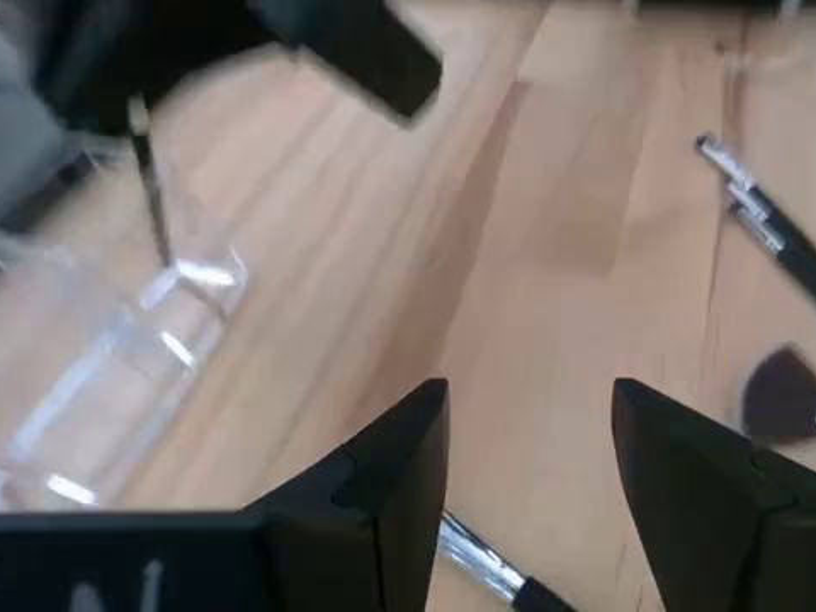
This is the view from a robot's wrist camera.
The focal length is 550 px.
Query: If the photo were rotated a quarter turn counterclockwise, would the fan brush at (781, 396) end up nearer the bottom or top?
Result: top
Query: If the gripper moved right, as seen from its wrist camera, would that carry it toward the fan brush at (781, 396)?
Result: yes
